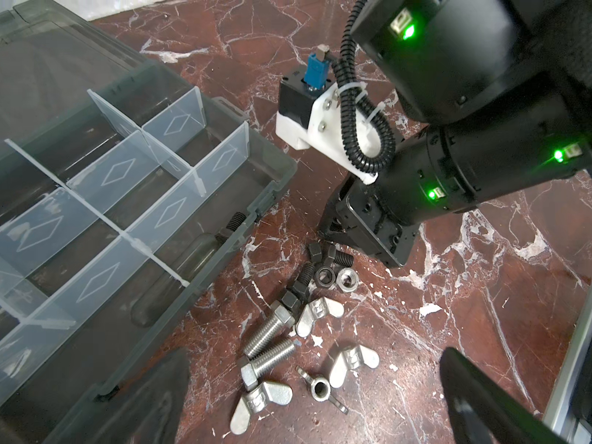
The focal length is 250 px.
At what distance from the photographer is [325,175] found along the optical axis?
0.318 meters

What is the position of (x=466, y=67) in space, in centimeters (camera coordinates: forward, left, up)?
(9.2, -6.7, 5.7)

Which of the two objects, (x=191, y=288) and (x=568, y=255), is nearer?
(x=191, y=288)

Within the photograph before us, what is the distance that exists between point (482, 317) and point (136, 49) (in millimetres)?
543

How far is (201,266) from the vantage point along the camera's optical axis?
0.848 feet

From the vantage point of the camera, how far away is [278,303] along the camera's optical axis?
0.238 metres

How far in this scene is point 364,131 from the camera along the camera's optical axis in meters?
0.168

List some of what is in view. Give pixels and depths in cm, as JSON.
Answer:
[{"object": "containers", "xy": [124, 173], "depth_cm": 25.6}]

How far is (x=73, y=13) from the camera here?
34.7cm

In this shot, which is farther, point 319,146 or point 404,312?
point 404,312

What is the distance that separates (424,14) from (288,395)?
251mm

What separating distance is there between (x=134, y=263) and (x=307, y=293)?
15.9 centimetres

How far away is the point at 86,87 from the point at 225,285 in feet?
0.920

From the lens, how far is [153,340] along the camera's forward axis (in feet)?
0.631

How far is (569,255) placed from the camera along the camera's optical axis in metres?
0.321

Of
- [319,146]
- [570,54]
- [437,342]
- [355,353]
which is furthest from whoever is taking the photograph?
[437,342]

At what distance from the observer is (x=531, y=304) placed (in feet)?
0.942

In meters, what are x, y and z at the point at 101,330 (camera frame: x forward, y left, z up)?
(0.229, 0.165, -0.087)
